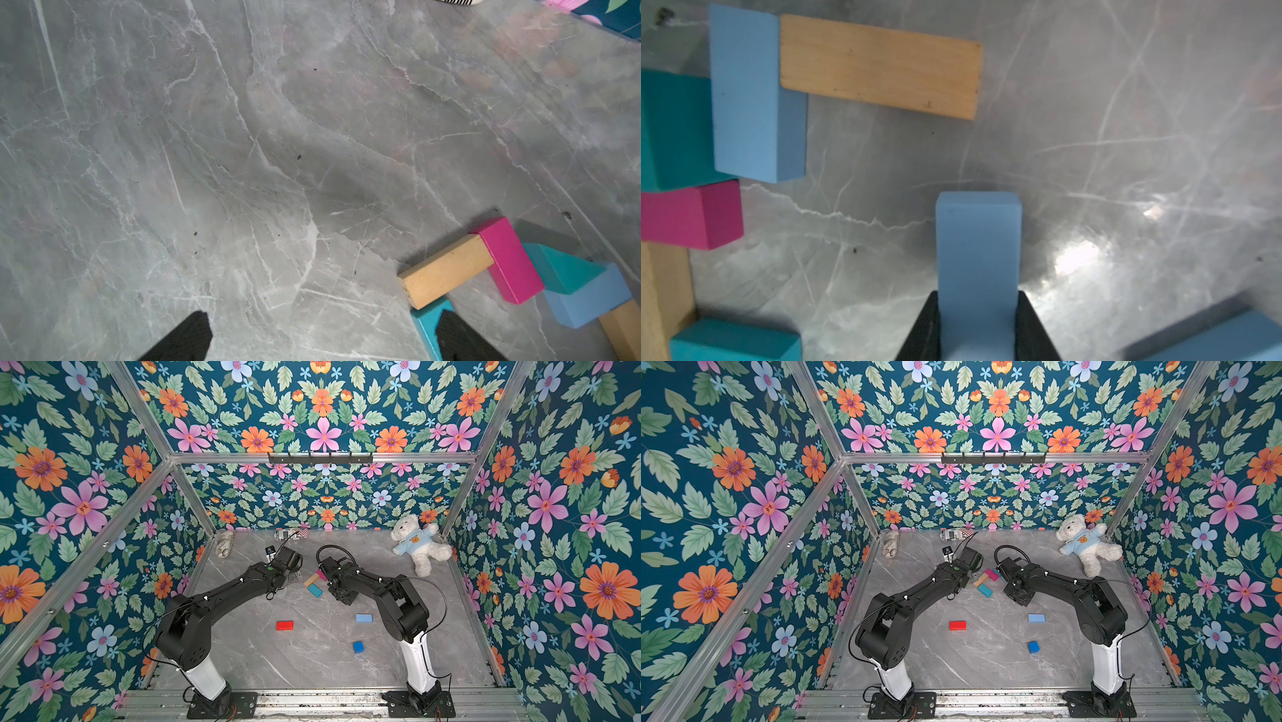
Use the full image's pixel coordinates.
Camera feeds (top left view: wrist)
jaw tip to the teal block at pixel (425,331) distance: 12.5 cm
